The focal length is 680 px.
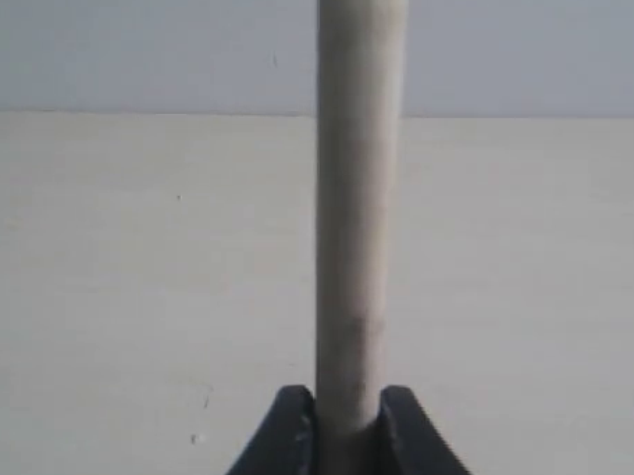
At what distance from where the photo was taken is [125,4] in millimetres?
491

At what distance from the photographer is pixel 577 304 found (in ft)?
1.118

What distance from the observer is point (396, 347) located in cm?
32.4

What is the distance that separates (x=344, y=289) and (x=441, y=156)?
39.4 cm

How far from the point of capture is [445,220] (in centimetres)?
40.7

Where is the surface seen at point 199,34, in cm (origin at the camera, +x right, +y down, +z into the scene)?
(-8.4, -14.5, 49.7)

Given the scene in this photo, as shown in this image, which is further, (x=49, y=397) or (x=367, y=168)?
(x=49, y=397)

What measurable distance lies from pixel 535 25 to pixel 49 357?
36.6 centimetres

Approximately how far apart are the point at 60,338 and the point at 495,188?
0.268 meters

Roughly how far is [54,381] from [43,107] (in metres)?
0.298

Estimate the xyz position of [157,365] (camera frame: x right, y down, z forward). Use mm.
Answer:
(-74, 60, 323)

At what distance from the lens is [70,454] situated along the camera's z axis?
0.285 metres

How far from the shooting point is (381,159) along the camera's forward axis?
0.272ft

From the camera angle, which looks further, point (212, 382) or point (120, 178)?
point (120, 178)

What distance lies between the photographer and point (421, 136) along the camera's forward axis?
19.41 inches

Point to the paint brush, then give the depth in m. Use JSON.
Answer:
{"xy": [360, 218], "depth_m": 0.085}

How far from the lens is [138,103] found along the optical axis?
21.12 inches
